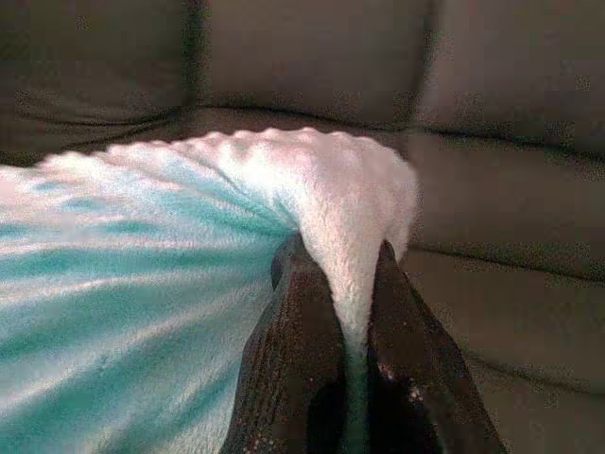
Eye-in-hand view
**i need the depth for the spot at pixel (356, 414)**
2.6 in

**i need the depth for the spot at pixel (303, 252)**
3.1 in

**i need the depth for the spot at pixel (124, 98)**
34.6 in

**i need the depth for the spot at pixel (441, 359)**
2.4 in

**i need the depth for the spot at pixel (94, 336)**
3.4 in

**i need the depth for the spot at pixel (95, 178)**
5.2 in

